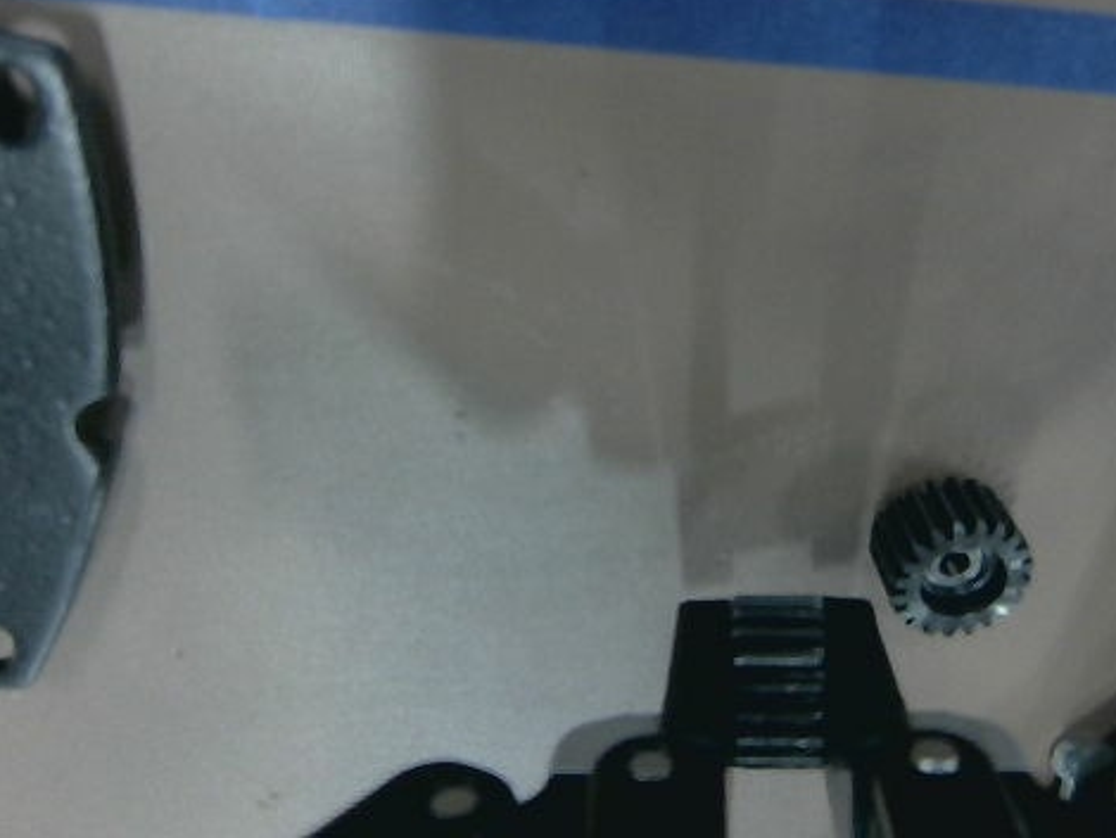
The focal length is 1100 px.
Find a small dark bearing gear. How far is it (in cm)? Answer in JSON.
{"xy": [948, 547], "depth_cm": 15.4}
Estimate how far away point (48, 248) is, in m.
0.117
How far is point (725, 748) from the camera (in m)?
0.116
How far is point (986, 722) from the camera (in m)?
0.186
